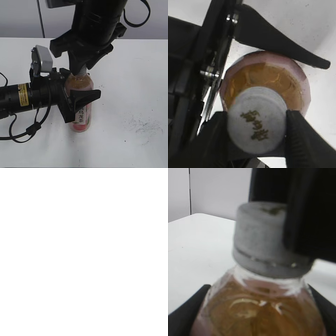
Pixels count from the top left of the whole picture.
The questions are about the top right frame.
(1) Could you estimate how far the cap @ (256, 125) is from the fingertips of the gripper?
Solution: Roughly 16mm.
